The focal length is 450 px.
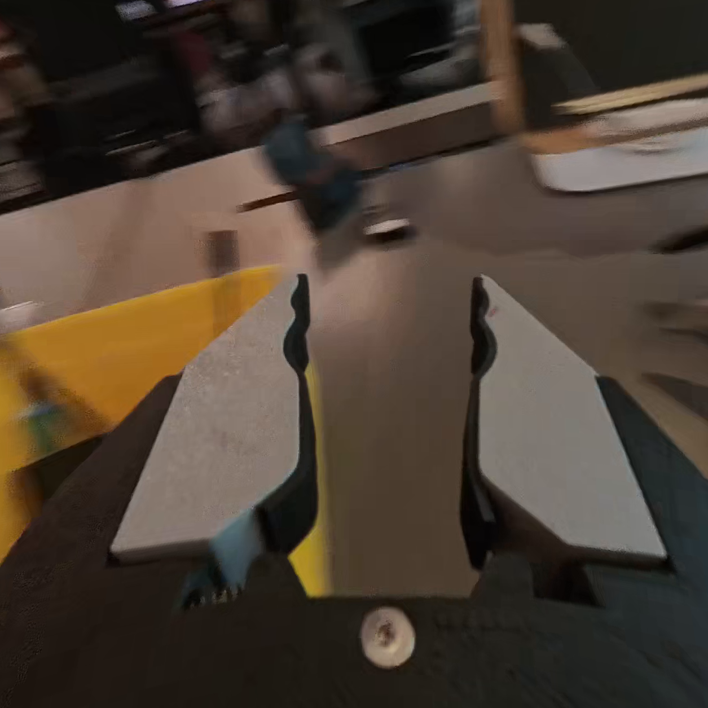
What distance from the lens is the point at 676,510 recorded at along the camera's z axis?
6.5 centimetres

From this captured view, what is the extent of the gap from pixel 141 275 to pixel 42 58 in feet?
5.947

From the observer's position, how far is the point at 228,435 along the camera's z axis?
8.3 cm

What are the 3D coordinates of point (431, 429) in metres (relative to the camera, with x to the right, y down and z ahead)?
(0.054, 0.048, 0.302)

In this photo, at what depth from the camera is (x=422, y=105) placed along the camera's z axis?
0.611 metres

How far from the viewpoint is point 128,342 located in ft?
1.031

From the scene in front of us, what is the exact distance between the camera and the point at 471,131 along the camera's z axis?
1.749 ft

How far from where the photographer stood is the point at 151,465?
0.257ft

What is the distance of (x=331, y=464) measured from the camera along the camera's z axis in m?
0.308

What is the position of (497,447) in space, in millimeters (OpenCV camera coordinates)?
(25, 15, 76)

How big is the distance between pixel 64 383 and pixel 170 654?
333mm

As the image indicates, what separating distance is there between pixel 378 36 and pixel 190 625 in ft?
6.786

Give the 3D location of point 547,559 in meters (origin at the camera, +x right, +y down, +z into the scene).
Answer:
(0.028, 0.029, 0.064)

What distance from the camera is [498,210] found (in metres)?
0.424

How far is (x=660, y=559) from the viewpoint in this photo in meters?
0.060

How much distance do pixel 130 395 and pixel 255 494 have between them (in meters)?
0.302
